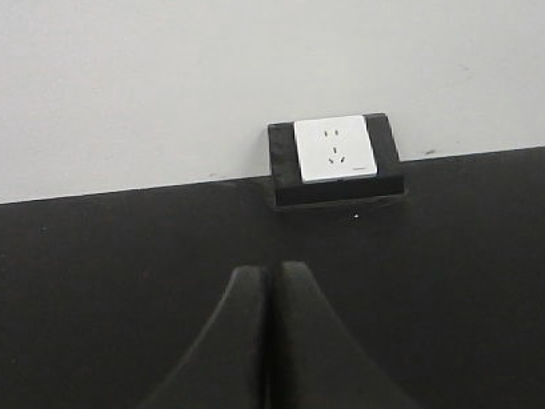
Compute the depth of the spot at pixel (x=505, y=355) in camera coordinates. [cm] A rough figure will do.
About 50 cm.
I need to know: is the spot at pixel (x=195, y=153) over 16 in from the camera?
Yes.
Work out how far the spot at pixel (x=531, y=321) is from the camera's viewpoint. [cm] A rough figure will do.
About 53 cm.
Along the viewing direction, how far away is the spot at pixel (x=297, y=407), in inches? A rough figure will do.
About 3 in.
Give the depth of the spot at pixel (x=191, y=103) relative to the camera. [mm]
About 776 mm.
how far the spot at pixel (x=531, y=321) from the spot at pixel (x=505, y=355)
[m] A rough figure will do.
About 0.05 m.
